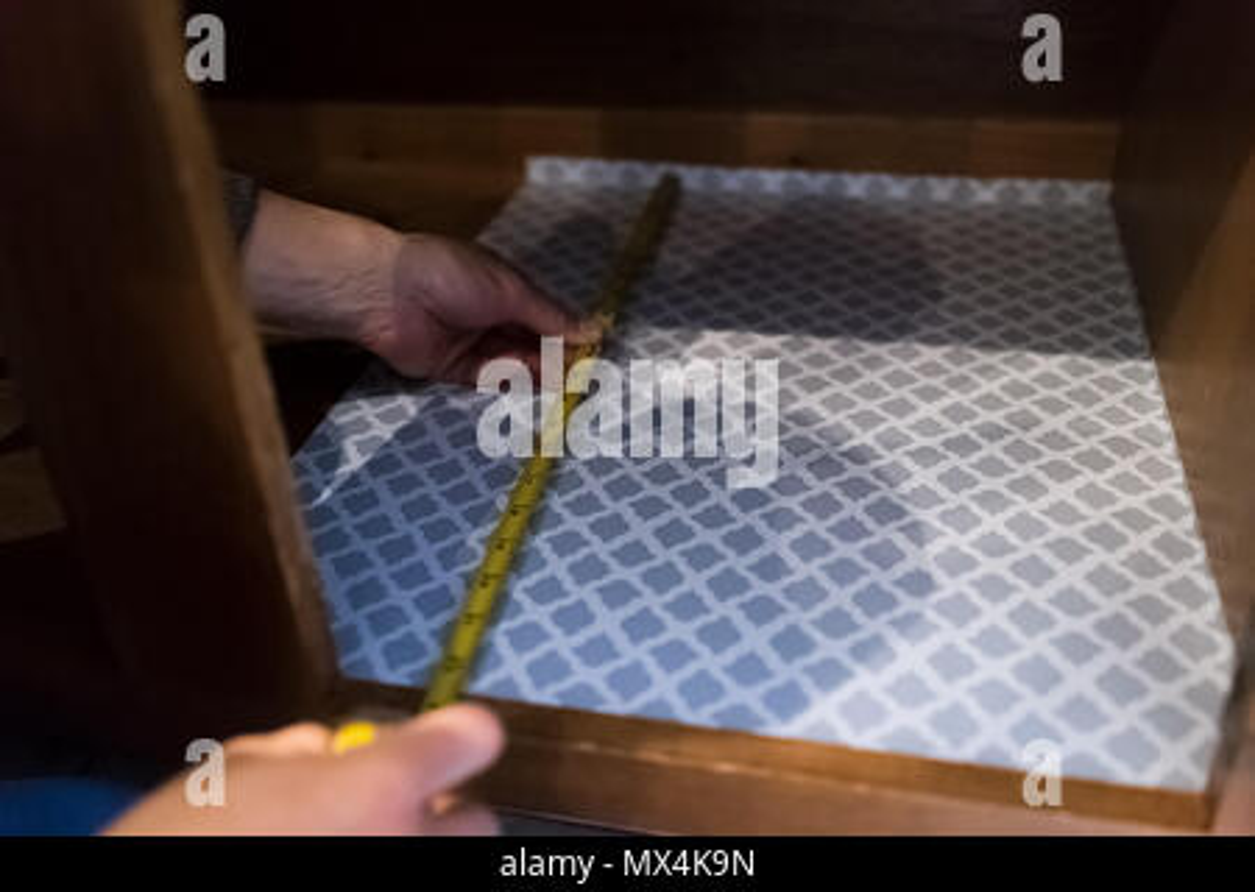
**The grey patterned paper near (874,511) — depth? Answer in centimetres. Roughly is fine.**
106 centimetres

